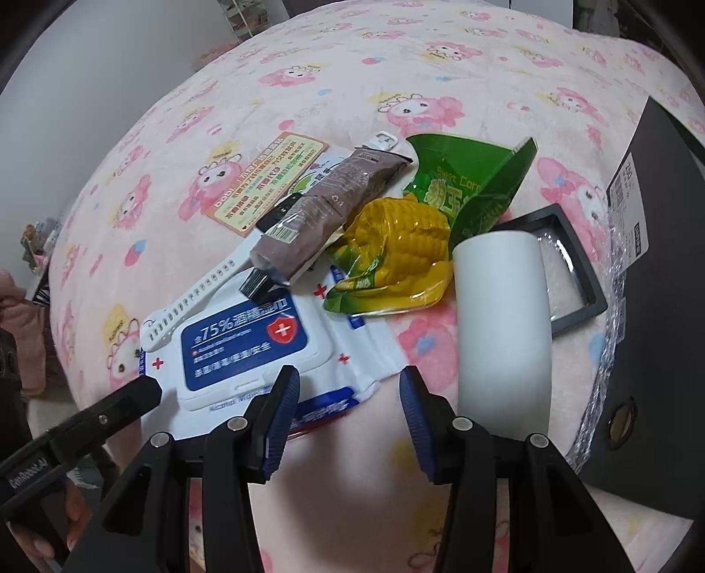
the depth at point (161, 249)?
197 mm

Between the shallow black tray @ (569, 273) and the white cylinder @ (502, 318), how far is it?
83 mm

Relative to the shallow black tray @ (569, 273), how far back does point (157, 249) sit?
77 mm

